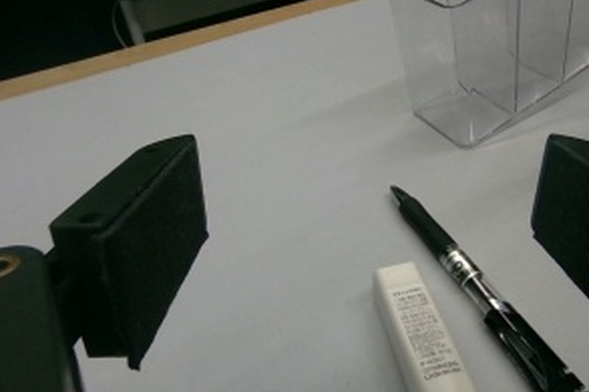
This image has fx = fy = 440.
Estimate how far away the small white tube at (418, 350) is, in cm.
16.4
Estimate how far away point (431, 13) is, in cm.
24.6
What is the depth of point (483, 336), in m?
0.18
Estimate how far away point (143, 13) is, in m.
1.64
